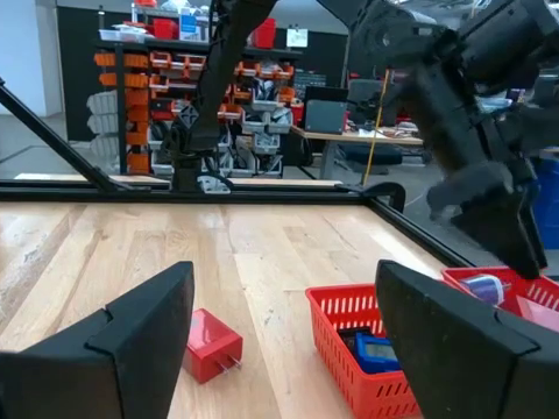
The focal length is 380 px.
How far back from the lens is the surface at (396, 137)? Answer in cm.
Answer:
241.9
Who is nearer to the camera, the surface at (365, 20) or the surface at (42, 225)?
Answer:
surface at (365, 20)
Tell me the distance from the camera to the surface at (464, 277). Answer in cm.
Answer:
41.6
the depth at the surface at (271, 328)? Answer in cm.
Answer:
38.1
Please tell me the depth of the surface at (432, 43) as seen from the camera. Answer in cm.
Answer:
34.2
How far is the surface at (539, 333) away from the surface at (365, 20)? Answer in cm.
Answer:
37.3
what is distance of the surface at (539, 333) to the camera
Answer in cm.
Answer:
6.7
